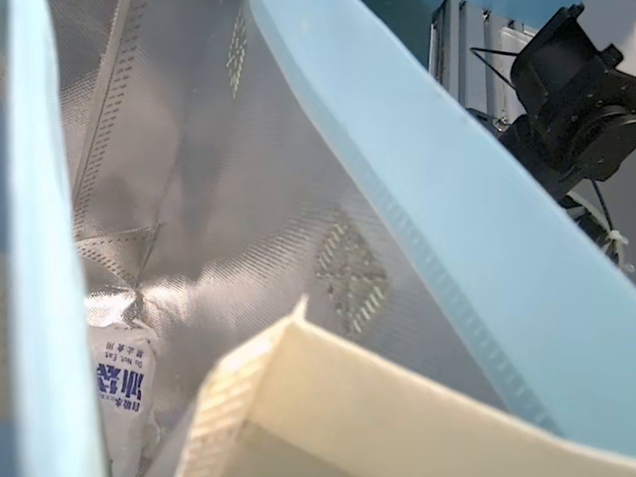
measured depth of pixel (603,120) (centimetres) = 45.9
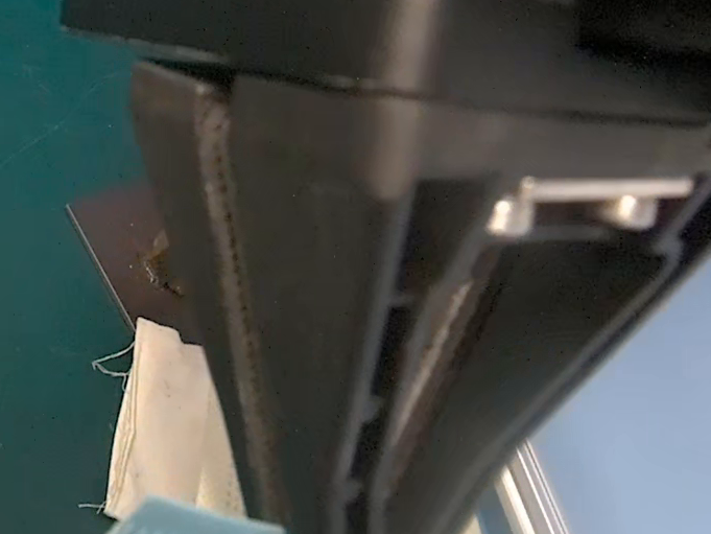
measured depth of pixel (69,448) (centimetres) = 40.2
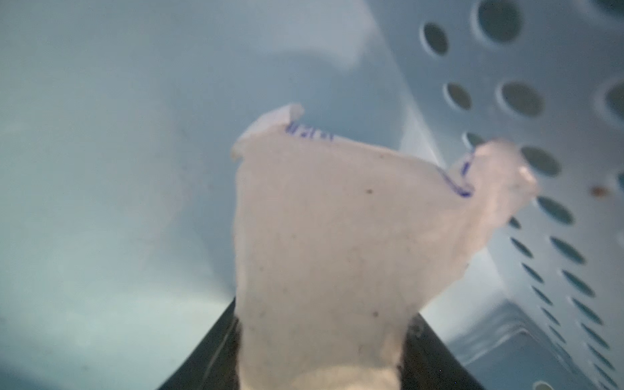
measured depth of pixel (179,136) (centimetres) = 7.1
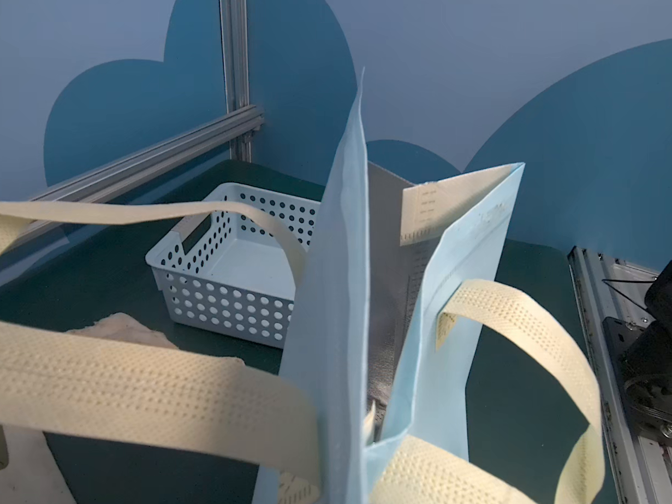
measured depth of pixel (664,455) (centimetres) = 36.2
